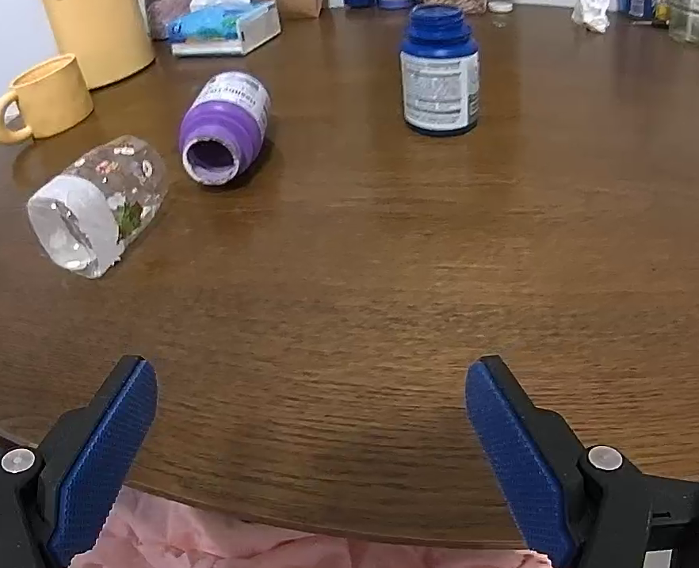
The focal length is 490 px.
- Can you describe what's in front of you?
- I'm looking at a brown wooden table with a few containers on it, some upright and some tipped over. A mug stands at the left, with a taller container behind it, and various other items are along the far edge. Some pink fabric shows below the near edge of the table, between my gripper fingers.
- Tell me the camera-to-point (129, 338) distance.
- Looks like 10.1 inches.
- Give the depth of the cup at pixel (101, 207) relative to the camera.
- Approximately 10.7 inches.
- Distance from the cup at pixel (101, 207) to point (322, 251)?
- 5.5 inches
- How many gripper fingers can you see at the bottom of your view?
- I can see two gripper fingers.
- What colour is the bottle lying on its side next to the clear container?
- That bottle is purple, with a whitish label.
